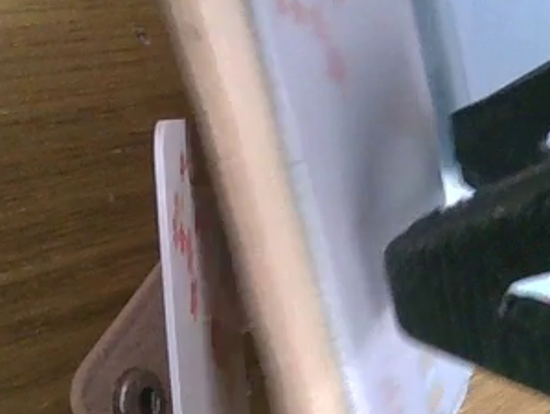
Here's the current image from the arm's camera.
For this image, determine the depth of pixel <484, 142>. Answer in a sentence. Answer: The camera is separated from pixel <484, 142> by 0.138 m.
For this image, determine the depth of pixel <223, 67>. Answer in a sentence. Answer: The camera is separated from pixel <223, 67> by 0.085 m.
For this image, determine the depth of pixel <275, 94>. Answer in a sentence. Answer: The camera is separated from pixel <275, 94> by 0.093 m.
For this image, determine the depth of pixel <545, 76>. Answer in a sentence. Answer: The camera is separated from pixel <545, 76> by 0.129 m.
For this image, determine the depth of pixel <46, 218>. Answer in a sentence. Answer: The camera is separated from pixel <46, 218> by 0.102 m.
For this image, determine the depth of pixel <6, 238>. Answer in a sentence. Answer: The camera is separated from pixel <6, 238> by 0.098 m.
